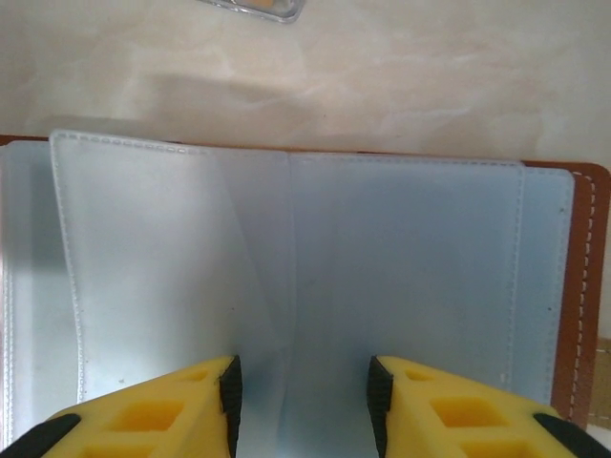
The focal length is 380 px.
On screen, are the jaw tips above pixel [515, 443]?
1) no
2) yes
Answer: 2
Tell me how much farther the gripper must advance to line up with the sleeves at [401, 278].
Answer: 0.2 in.
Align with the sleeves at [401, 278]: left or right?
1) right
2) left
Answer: 1
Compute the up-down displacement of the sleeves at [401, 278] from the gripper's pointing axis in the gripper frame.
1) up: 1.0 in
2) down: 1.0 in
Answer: 1
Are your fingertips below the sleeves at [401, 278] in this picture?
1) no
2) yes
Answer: 2
